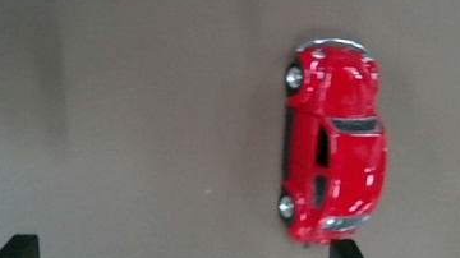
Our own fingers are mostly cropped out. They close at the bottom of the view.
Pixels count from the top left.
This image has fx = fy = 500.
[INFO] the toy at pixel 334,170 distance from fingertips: 0.08 meters
